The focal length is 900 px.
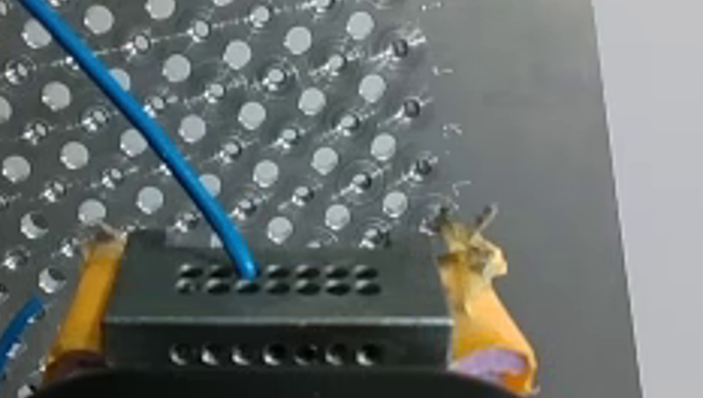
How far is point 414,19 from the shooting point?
0.294 metres

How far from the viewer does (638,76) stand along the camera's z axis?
319 mm

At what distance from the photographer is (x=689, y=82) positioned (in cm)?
32.2

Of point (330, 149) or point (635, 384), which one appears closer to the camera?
point (330, 149)

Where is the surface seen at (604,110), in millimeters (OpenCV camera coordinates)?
(83, -29, 308)

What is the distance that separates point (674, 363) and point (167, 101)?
209mm

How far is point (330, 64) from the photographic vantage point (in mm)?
295

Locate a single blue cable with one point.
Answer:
(92,55)

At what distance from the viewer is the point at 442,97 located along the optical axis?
11.85 inches

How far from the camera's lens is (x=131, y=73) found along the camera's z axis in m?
0.289

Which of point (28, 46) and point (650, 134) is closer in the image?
point (28, 46)

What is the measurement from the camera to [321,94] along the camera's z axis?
297mm

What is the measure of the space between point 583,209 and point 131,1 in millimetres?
166

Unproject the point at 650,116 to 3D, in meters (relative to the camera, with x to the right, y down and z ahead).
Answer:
(0.102, -0.028, 0.323)

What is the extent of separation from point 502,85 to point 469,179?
0.033m

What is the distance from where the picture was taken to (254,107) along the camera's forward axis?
0.970ft

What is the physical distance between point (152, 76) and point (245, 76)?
0.100 feet

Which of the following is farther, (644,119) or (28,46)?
(644,119)
